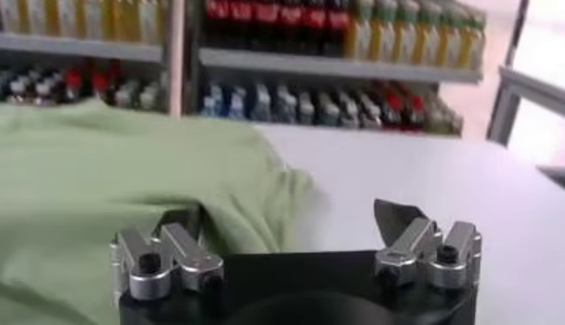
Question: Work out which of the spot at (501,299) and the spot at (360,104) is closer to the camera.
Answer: The spot at (501,299)

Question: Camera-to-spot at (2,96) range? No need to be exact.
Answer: About 1.3 m

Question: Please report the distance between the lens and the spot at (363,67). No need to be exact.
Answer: About 1.3 m

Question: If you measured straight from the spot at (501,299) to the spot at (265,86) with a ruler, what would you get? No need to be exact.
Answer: About 1.3 m

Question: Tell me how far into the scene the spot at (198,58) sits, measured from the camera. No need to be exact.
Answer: About 1.3 m

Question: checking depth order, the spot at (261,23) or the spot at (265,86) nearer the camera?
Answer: The spot at (261,23)

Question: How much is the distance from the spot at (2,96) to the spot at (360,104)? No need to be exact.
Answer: About 1.1 m

